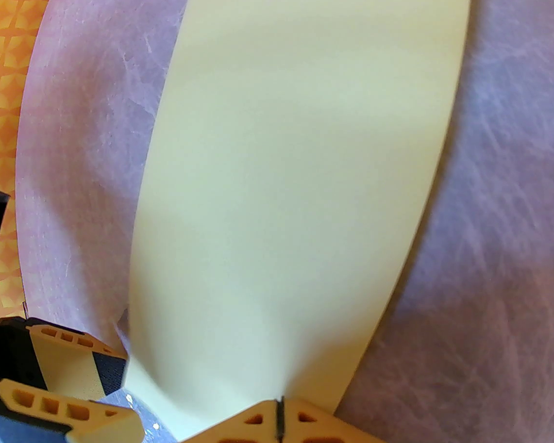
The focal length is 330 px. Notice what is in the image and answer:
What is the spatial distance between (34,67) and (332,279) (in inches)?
18.42

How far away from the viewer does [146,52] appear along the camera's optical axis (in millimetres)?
119

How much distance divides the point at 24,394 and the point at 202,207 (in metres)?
0.10

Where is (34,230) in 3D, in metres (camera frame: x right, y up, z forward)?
(-0.265, -0.005, 0.278)

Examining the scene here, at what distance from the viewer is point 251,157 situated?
8.8cm

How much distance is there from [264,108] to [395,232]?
0.05 m

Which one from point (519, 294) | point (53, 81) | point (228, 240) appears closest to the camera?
point (519, 294)

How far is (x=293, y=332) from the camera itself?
85 millimetres

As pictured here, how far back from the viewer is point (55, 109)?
211mm

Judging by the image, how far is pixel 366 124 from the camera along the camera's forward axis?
0.07 meters

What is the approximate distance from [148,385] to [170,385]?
0.077ft

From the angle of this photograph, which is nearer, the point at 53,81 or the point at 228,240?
the point at 228,240

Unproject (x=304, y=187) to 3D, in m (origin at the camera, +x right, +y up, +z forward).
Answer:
(0.007, 0.008, 0.079)

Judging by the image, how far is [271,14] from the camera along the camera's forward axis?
8.0 centimetres

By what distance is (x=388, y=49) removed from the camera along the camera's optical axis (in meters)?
0.06

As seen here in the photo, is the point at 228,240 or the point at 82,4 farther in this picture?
the point at 82,4

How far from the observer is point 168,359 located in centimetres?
12.4

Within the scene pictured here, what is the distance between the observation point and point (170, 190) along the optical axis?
11.1 cm

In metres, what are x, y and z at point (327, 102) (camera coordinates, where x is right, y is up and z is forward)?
(0.012, 0.029, 0.073)

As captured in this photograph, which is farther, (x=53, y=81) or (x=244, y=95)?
(x=53, y=81)

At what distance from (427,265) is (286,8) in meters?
0.08

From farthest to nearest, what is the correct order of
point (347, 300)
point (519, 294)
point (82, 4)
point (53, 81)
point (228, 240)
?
1. point (53, 81)
2. point (82, 4)
3. point (228, 240)
4. point (347, 300)
5. point (519, 294)

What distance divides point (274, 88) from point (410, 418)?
0.09 metres
